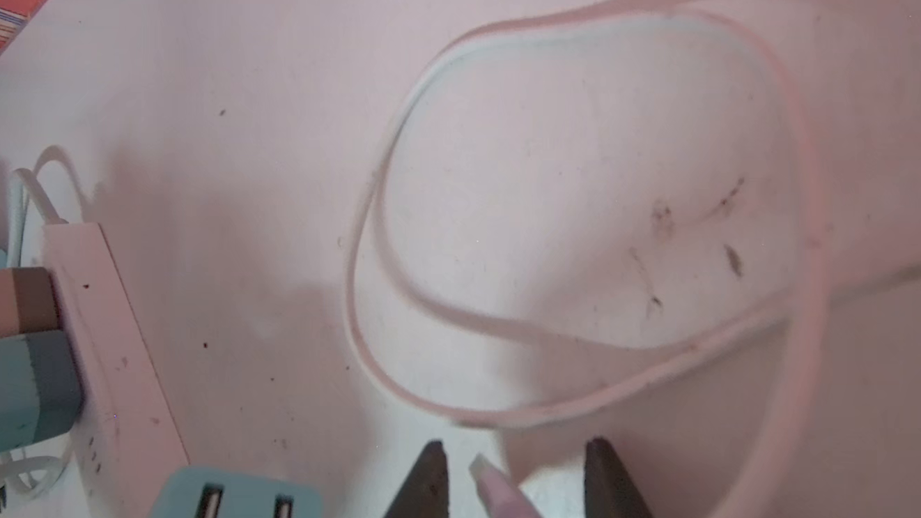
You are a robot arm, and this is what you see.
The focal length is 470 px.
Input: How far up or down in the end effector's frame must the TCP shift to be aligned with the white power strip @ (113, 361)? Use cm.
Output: down by 8.0cm
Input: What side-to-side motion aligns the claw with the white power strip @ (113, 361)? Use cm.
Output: left by 20.0cm
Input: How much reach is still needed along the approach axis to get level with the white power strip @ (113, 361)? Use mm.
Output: 107mm
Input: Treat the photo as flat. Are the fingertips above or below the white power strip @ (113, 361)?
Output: below
